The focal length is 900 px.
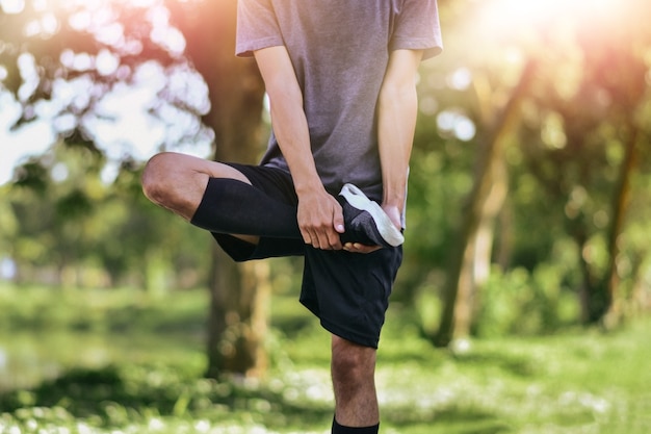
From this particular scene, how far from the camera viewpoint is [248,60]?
9945mm

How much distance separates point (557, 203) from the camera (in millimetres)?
23422

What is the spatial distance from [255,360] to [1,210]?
3689cm

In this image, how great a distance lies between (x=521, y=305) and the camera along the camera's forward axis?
86.2 ft

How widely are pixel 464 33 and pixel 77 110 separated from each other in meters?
6.34

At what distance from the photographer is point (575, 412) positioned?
26.7ft

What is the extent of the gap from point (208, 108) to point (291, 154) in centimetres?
770

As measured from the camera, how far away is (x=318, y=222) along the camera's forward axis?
2.97 metres

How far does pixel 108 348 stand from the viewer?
28016mm

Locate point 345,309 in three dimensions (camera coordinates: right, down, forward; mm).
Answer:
(72, 327, 3199)

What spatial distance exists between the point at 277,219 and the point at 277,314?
32038mm

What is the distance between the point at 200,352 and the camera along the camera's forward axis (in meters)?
13.0

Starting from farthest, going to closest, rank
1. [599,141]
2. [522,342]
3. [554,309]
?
[554,309] → [599,141] → [522,342]

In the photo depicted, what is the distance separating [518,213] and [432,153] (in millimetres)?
9844

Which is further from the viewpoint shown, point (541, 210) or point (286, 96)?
point (541, 210)

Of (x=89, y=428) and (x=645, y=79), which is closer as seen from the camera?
(x=89, y=428)

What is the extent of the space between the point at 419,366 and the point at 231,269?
482 cm

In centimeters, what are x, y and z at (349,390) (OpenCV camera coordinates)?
(9, 63, 327)

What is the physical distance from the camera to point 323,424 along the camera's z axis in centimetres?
726

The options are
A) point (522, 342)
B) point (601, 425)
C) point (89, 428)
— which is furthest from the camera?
point (522, 342)

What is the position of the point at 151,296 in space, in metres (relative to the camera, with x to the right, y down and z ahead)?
(-8.69, 3.95, 45.16)

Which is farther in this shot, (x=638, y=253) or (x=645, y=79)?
(x=638, y=253)

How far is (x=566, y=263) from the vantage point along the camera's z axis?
132 feet
